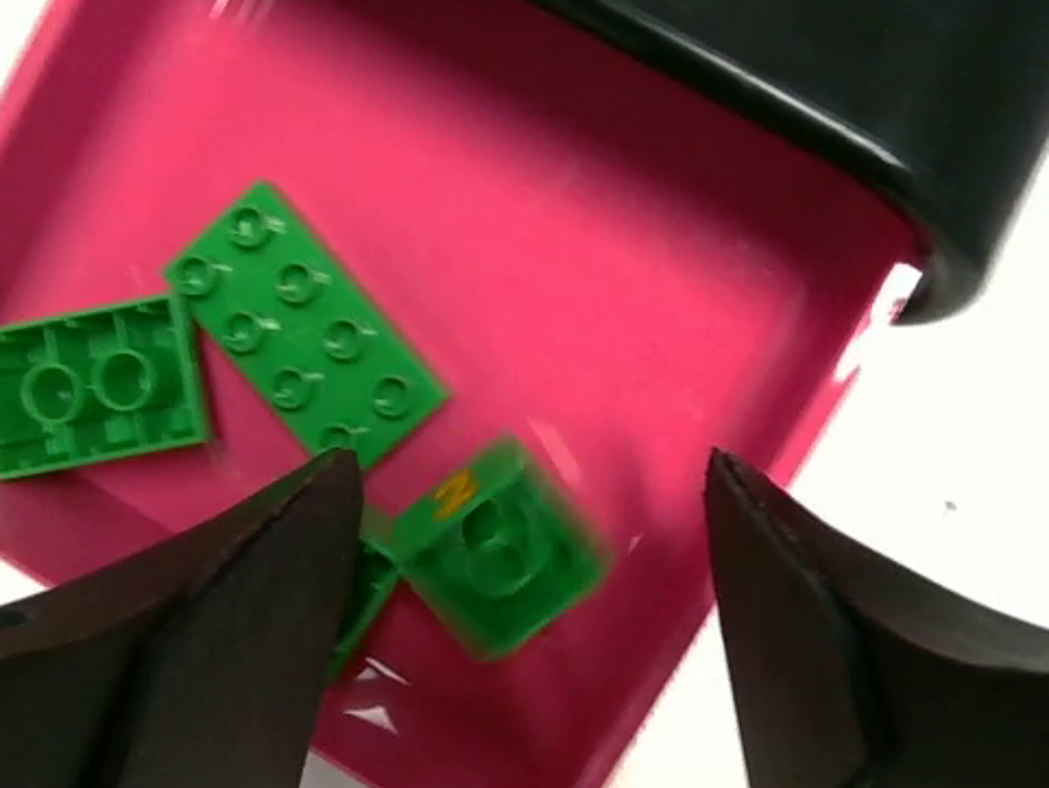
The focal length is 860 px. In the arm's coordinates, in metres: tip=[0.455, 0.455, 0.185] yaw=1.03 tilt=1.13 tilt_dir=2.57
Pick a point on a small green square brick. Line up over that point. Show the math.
Small green square brick: at (83, 387)
Where the gripper would land: (525, 494)
Gap right in the picture ≈ -0.093 m
Gap up in the picture ≈ 0.020 m
Picture right, in the arm's axes = (cos(yaw), sin(yaw)) = (cos(1.03), sin(1.03)) = (0.515, 0.857)
Picture up, in the arm's axes = (-sin(yaw), cos(yaw)) = (-0.857, 0.515)
Move = gap right * picture right + gap up * picture up = -0.093 * (0.515, 0.857) + 0.020 * (-0.857, 0.515) = (-0.065, -0.069) m
Target = tip + move = (0.455, 0.455) + (-0.065, -0.069) = (0.390, 0.386) m
Distance to move = sqrt((-0.065)^2 + (-0.069)^2) = 0.095 m
Lined up already (within 0.02 m)? 0.095 >= 0.02, so no
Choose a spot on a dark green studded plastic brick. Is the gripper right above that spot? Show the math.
Dark green studded plastic brick: at (491, 548)
Where the gripper would land: (525, 494)
Gap right in the picture ≈ -0.006 m
Gap up in the picture ≈ -0.012 m
Picture right, in the arm's axes = (cos(yaw), sin(yaw)) = (cos(1.03), sin(1.03)) = (0.515, 0.857)
Picture up, in the arm's axes = (-sin(yaw), cos(yaw)) = (-0.857, 0.515)
Move = gap right * picture right + gap up * picture up = -0.006 * (0.515, 0.857) + (-0.012) * (-0.857, 0.515) = (0.007, -0.011) m
Target = tip + move = (0.455, 0.455) + (0.007, -0.011) = (0.462, 0.444) m
Distance to move = sqrt(0.007^2 + (-0.011)^2) = 0.013 m
Lined up (within 0.02 m)? 0.013 < 0.02, so yes
